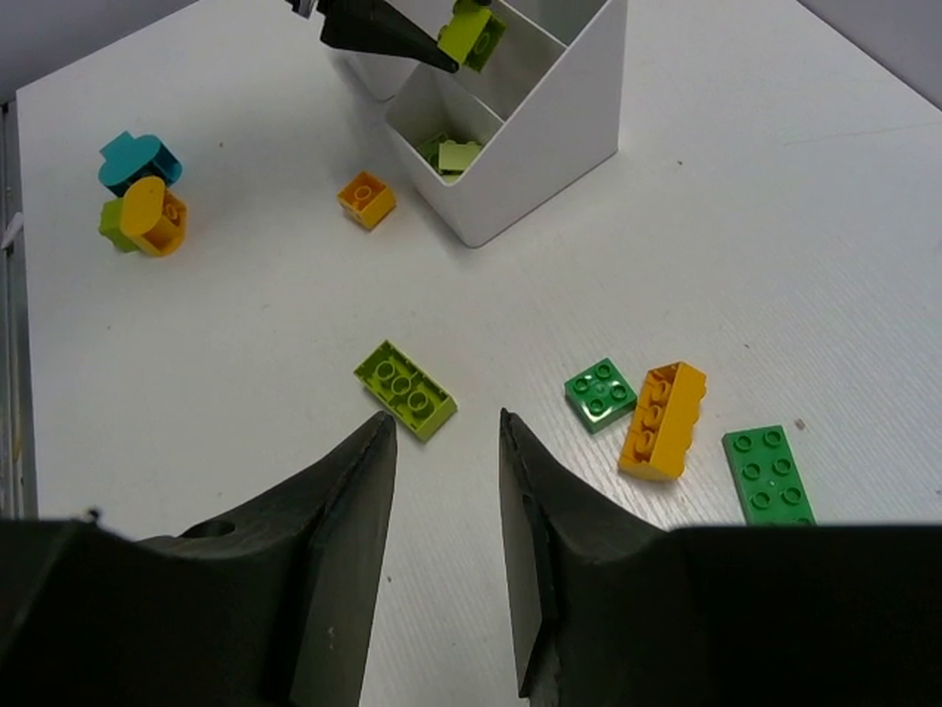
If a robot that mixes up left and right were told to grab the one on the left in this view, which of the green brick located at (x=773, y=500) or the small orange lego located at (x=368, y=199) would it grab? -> The green brick
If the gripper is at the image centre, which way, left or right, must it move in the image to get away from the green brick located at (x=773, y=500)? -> Left
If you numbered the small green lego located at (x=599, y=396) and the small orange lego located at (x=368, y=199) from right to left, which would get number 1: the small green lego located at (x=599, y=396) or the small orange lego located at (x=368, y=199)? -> The small green lego
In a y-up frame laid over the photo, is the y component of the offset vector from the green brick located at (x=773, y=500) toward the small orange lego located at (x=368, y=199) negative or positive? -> Positive
